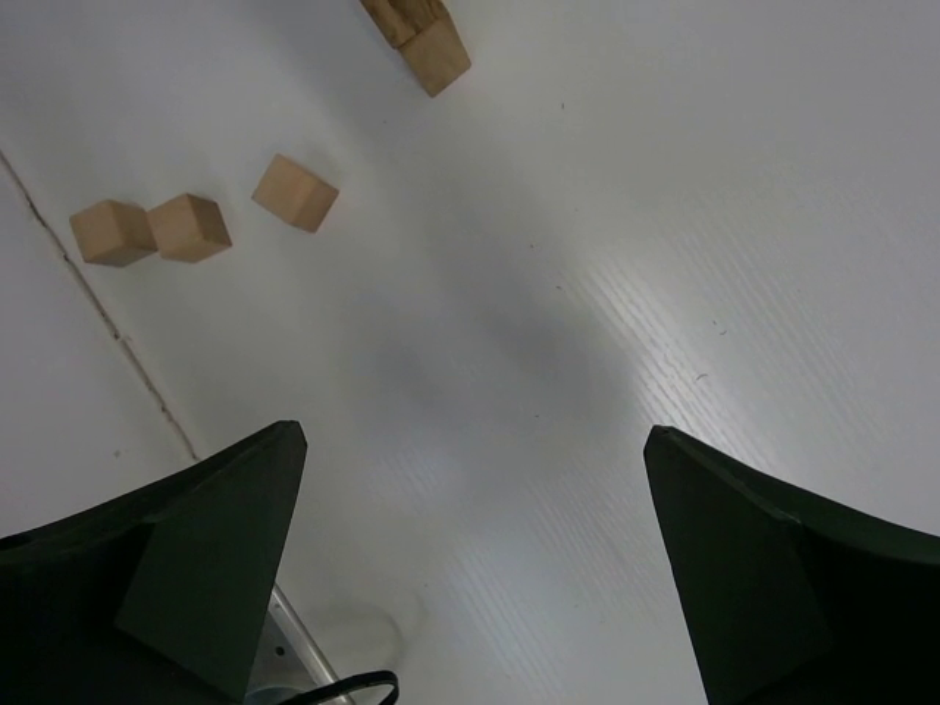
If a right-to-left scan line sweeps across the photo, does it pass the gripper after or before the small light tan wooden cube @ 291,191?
before
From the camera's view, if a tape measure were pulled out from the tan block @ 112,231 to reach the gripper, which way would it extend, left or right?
right
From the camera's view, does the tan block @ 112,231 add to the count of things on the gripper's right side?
no
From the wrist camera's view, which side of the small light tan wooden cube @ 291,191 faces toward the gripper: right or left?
right
